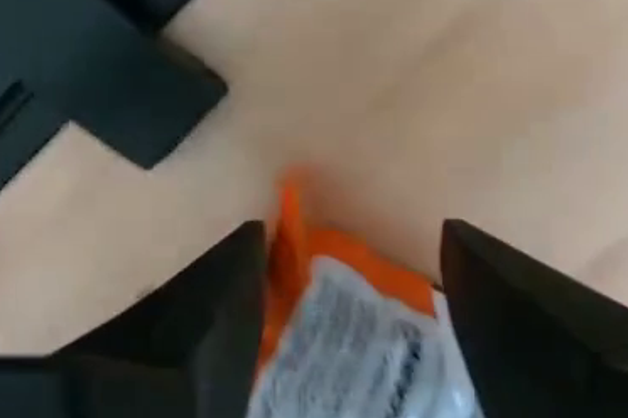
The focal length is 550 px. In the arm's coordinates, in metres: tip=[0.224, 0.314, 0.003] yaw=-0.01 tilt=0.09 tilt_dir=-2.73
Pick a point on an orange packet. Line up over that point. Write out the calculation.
Orange packet: at (353, 329)
Spot straight below the gripper: (360, 205)
Error right in the picture ~ -0.001 m
Error up in the picture ~ -0.014 m
Picture right, in the arm's axes = (cos(yaw), sin(yaw)) = (cos(-0.01), sin(-0.01)) = (1.000, -0.010)
Picture up, in the arm's axes = (-sin(yaw), cos(yaw)) = (0.010, 1.000)
Move = error right * picture right + error up * picture up = -0.001 * (1.000, -0.010) + (-0.014) * (0.010, 1.000) = (-0.001, -0.014) m
New position = tip + move = (0.224, 0.314) + (-0.001, -0.014) = (0.223, 0.300) m
Length of the move = sqrt((-0.001)**2 + (-0.014)**2) = 0.014 m
Already lined up (within 0.02 m)? 0.014 < 0.02, so yes
